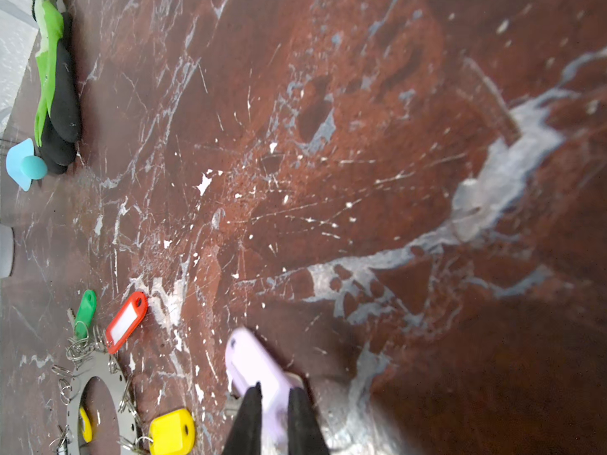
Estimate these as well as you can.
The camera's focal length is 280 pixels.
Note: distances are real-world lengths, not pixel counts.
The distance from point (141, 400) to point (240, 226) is 15.0cm.
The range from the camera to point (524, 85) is 8.6cm.
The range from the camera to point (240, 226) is 14.1cm.
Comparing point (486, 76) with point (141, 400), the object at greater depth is point (141, 400).
